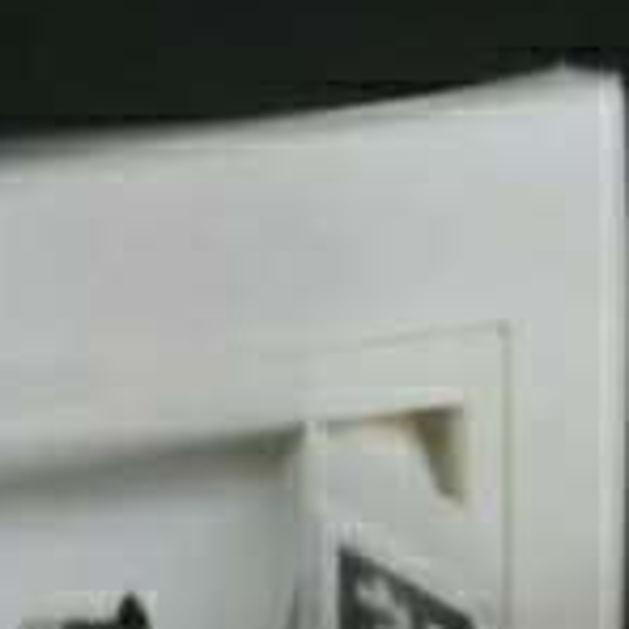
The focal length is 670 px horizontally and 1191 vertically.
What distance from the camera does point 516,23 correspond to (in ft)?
0.436

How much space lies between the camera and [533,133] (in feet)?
0.353

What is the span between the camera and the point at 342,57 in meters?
0.134

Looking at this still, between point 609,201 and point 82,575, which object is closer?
point 609,201

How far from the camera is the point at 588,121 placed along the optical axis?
0.107m

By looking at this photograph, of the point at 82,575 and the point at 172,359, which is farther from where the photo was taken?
the point at 82,575

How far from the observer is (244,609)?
0.486 feet

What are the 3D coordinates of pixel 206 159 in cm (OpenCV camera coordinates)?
(-1.7, -1.4, 10.8)

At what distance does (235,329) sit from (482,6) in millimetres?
62

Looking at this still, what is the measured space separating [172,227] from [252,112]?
32 millimetres

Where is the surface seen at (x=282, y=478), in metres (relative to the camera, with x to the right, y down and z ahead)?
(-0.007, 0.020, 0.144)

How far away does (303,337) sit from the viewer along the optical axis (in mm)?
112

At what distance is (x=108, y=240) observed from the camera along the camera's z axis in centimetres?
11.0

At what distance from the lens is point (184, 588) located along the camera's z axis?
147 mm

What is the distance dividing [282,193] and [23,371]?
0.147 feet

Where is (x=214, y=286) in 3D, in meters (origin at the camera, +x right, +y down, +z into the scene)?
(-0.016, -0.003, 0.111)

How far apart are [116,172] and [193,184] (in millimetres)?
12

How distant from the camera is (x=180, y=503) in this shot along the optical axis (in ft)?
0.476

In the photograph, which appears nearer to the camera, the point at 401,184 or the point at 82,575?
the point at 401,184

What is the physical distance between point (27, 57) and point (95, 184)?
37 mm
